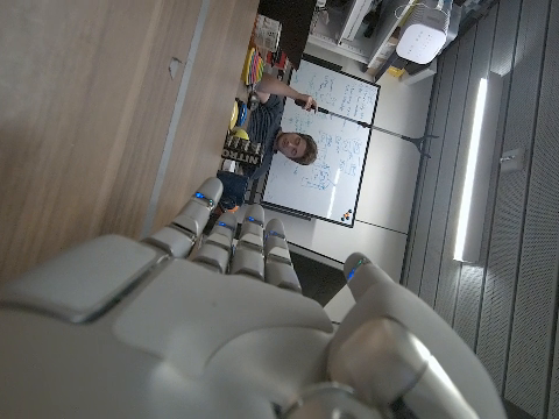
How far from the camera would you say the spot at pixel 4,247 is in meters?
~0.12 m
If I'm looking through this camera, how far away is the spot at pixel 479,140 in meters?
~1.62 m
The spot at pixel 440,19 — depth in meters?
~1.67 m
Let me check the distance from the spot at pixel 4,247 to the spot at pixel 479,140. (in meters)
~2.13 m
